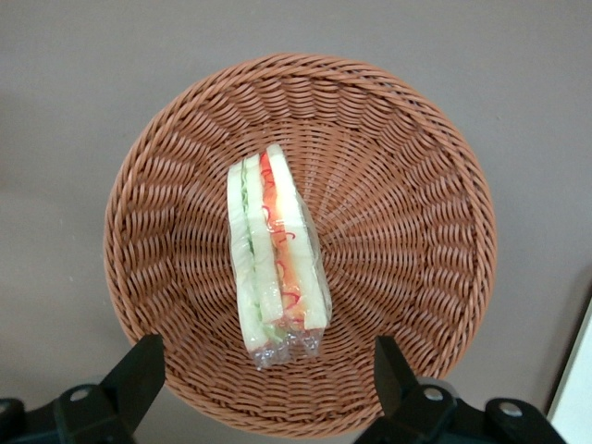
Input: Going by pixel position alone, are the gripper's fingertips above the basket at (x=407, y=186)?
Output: no
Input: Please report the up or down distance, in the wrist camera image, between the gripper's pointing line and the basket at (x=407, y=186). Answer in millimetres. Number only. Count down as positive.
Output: -62
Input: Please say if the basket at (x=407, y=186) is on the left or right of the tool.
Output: right
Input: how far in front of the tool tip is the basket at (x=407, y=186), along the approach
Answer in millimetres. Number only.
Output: 151
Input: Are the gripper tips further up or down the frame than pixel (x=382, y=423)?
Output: up
